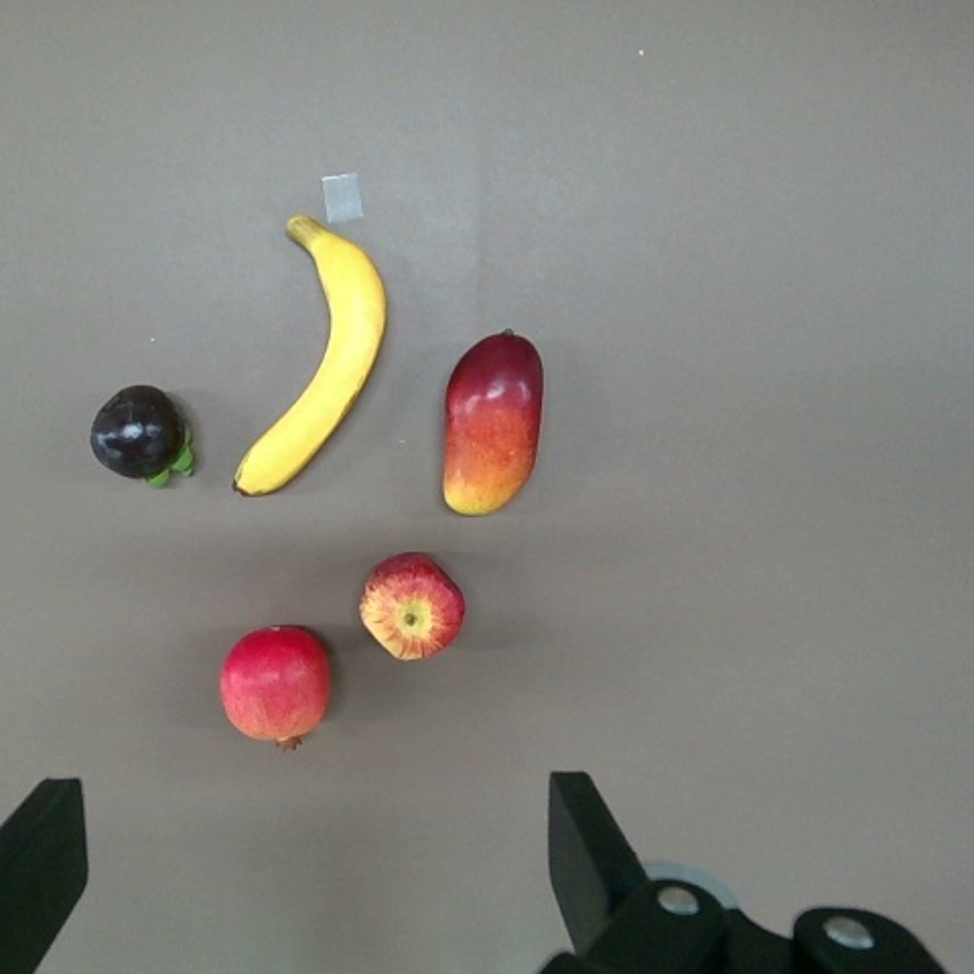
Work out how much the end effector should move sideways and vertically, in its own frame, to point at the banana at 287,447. 0.046 m to the left, 0.063 m up
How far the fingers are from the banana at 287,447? 0.372 m
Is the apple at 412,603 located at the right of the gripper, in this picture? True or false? true
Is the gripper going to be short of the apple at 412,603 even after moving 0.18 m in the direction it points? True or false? true
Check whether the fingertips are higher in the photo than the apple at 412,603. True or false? false
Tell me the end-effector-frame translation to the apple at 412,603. 0.037 m to the right, 0.039 m down, 0.348 m forward
